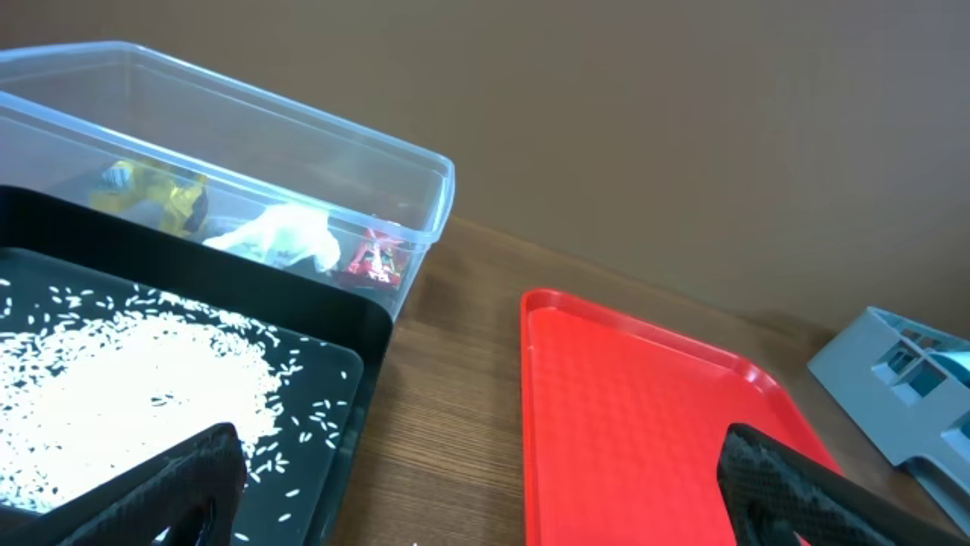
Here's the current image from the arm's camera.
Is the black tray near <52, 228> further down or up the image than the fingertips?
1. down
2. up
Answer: 2.
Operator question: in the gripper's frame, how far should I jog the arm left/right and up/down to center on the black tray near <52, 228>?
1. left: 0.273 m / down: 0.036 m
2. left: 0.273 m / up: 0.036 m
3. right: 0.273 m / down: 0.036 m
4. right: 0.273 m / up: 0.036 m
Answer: 1.
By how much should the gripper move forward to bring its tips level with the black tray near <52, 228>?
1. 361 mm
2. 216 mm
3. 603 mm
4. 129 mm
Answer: 2.
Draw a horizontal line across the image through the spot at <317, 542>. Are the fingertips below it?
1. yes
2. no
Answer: 2.
